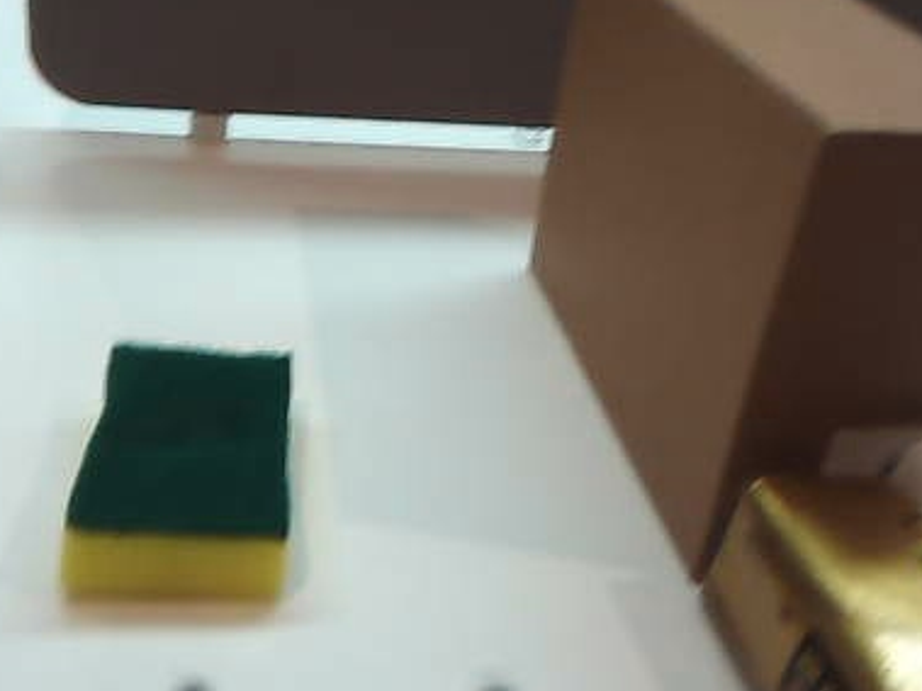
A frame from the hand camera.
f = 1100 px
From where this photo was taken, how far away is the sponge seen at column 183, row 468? It's roughly 37.3 cm from the lens.
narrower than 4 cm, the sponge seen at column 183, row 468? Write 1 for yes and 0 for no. 0
